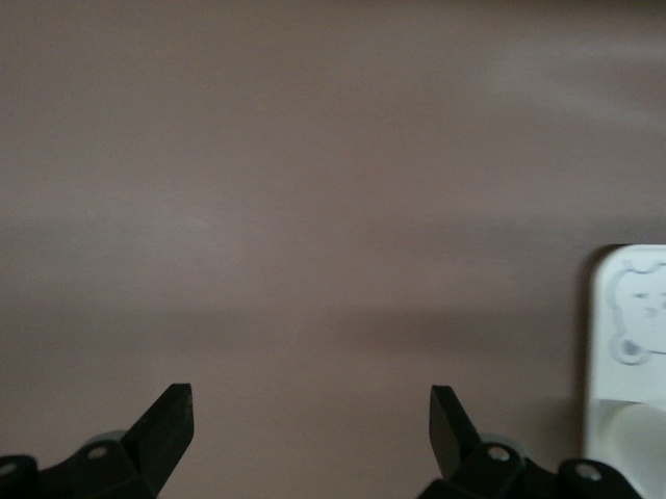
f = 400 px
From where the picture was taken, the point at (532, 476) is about 101 mm away.
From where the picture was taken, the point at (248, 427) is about 354 mm away.
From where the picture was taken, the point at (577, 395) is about 346 mm away.
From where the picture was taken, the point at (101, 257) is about 350 mm away.
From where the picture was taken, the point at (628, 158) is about 335 mm away.
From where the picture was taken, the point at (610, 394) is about 342 mm away.
